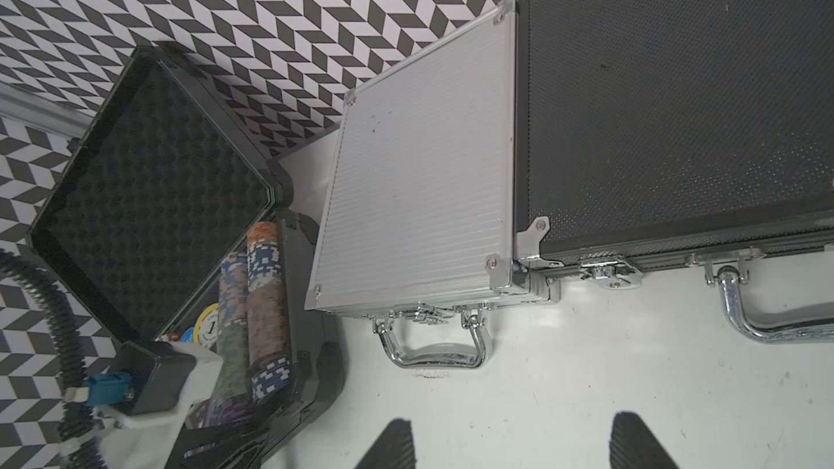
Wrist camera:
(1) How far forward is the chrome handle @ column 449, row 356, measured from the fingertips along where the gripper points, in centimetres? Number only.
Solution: 14.1
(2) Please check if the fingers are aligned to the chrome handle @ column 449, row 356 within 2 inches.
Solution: No
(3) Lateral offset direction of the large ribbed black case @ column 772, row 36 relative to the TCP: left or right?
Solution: right
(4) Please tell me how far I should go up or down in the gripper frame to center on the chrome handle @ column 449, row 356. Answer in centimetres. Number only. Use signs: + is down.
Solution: 12.5
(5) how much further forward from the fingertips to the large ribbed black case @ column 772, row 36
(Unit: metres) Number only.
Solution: 0.133
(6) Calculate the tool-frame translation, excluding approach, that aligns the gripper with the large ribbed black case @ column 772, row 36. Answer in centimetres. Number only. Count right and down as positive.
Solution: [14.0, -7.4]
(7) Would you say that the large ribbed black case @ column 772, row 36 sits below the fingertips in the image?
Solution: No
